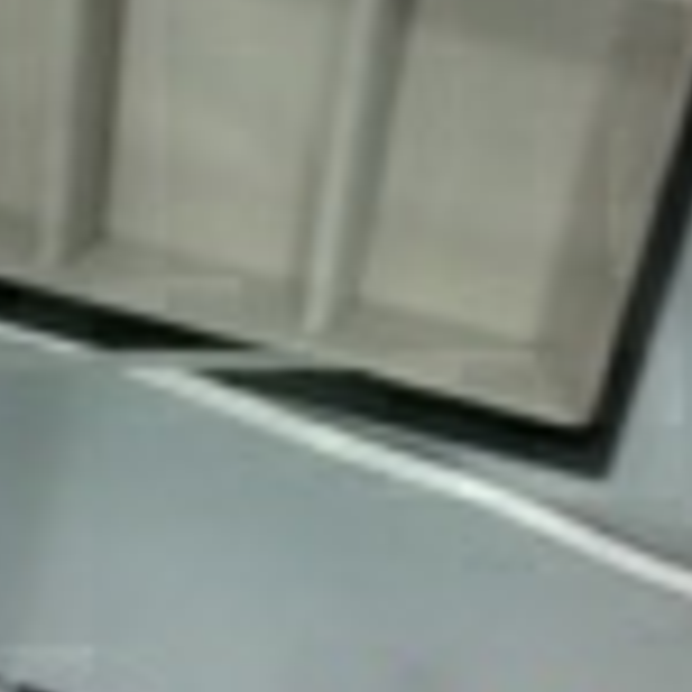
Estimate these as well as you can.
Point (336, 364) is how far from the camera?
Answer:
25 centimeters
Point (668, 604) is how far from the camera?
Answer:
39 centimeters
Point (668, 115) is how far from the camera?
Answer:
24 centimeters
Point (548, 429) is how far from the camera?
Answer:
25 centimeters
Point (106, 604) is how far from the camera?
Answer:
44 centimeters
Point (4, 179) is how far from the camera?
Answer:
29 centimeters
